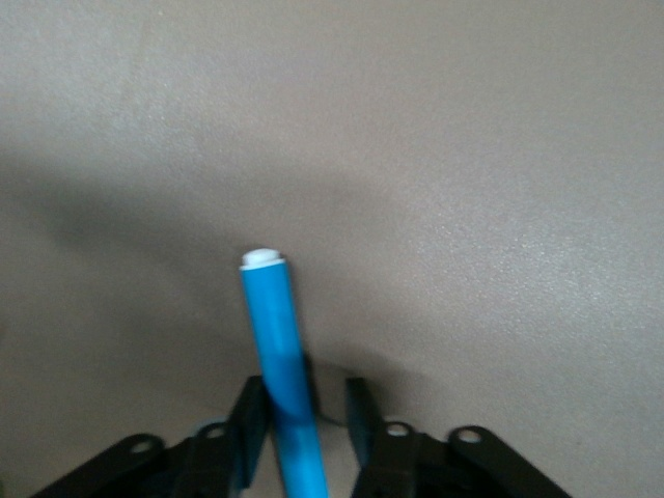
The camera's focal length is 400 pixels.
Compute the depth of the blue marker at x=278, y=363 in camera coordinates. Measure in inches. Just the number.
5.6

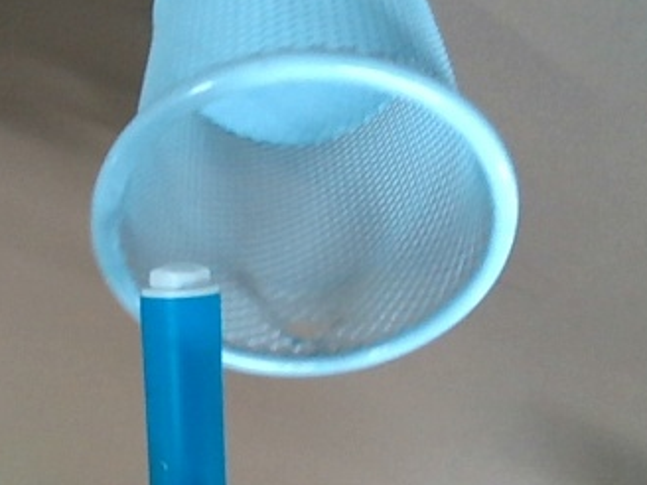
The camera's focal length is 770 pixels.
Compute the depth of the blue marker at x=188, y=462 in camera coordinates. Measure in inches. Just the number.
5.5

